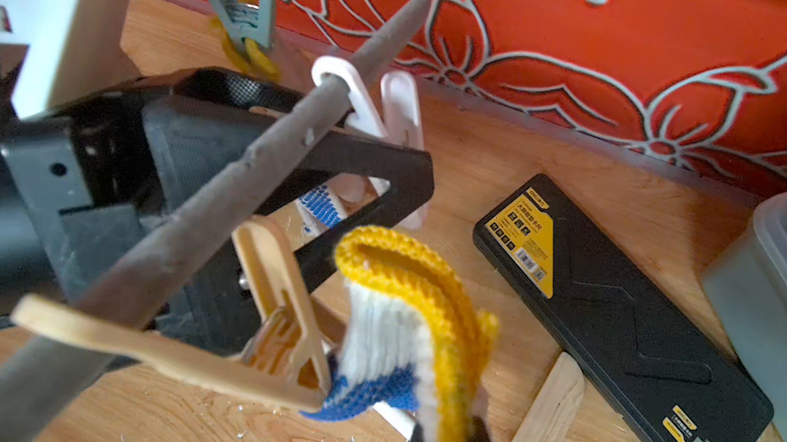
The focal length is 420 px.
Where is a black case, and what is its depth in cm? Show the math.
Position in the image: (686, 397)
Opposite edges: (583, 369), (668, 298)
Span in the image = sqrt((668 - 583)^2 + (369 - 298)^2) = 111 px
Physical span ≈ 9.0 cm
Depth = focal length * physical span / span in the image = 420 * 9.0 / 111 = 34.1 cm
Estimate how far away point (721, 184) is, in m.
0.425
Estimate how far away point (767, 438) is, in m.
0.324
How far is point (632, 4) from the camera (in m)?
0.337
